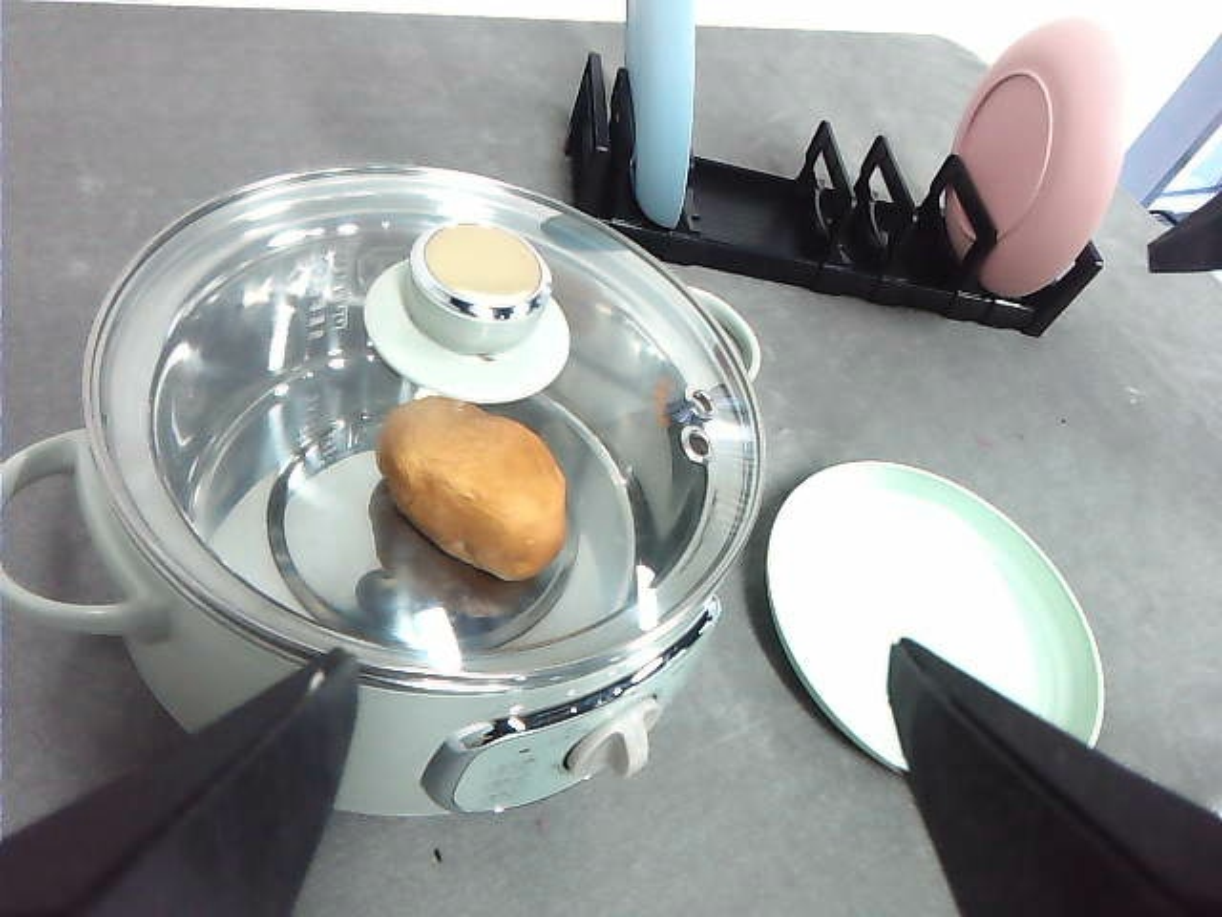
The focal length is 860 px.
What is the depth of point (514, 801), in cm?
32.0
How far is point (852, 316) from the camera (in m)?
0.674
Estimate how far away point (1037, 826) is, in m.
0.088
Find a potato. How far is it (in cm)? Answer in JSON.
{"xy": [472, 478], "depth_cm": 34.5}
